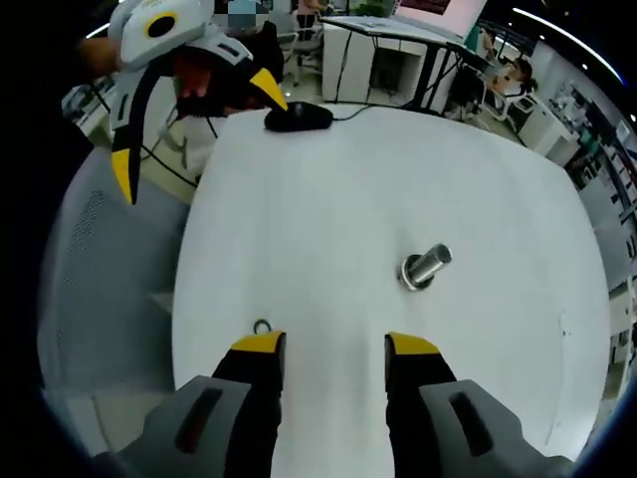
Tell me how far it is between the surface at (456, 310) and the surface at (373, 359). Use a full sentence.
As the crow flies, the surface at (456, 310) to the surface at (373, 359) is 10.4 cm.
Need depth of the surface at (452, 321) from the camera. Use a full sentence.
The depth at the surface at (452, 321) is 18.3 cm.
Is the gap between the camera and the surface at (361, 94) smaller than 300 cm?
Yes
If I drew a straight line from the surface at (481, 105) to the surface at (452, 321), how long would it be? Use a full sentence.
From the surface at (481, 105) to the surface at (452, 321) it is 219.7 cm.
